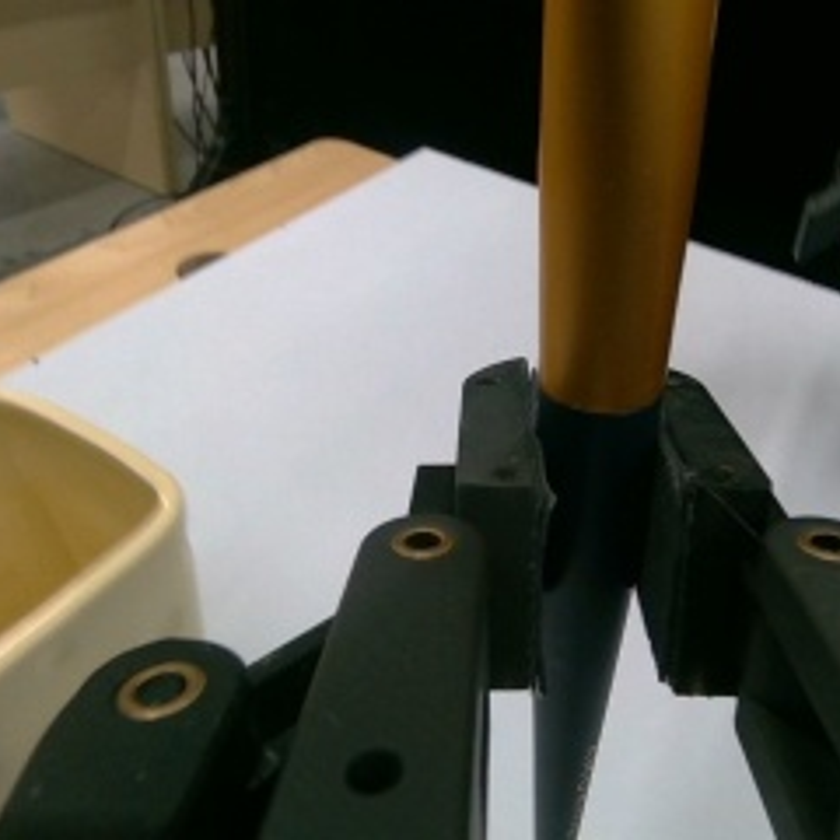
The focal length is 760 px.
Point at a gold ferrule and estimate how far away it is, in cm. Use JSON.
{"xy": [628, 47], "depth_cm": 6.5}
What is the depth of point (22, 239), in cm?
175.1
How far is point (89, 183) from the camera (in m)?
1.984
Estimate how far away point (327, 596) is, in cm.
31.3
